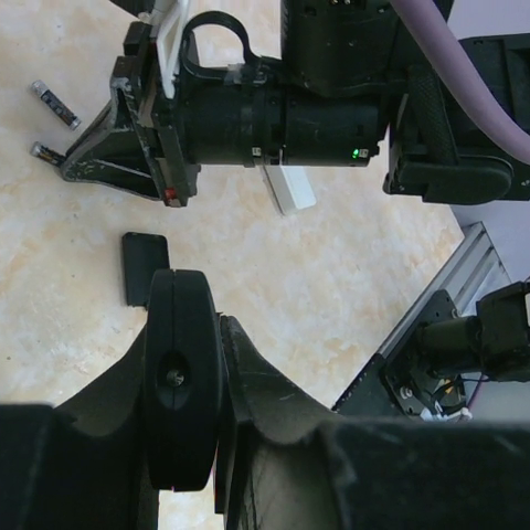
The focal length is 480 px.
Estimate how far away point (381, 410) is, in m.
0.497
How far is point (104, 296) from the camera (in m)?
0.346
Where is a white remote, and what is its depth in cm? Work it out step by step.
Location: (289, 191)
Endpoints: (272, 190), (308, 178)
Size in the image = √((308 - 272)² + (190 - 178)²) = 38 px
Physical size ≈ 3.9 cm
Distance from the camera = focal length × physical size / size in the image = 480 × 3.9 / 38 = 49.3 cm
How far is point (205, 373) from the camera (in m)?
0.086
